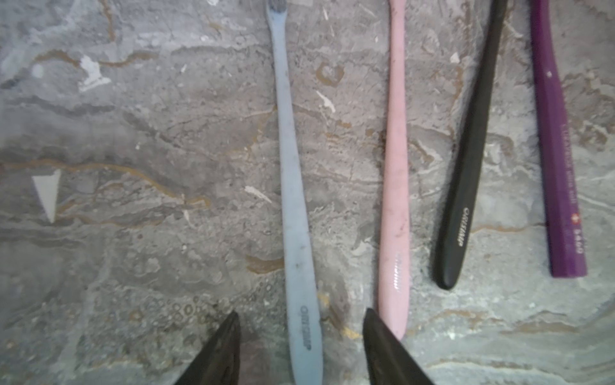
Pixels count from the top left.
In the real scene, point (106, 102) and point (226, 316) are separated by 10cm, point to point.
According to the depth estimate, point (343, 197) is 11cm from the camera.
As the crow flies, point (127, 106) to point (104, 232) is 5cm.
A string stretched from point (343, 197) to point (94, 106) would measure 11cm.
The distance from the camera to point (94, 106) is 9cm.
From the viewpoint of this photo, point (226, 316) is 10cm away.
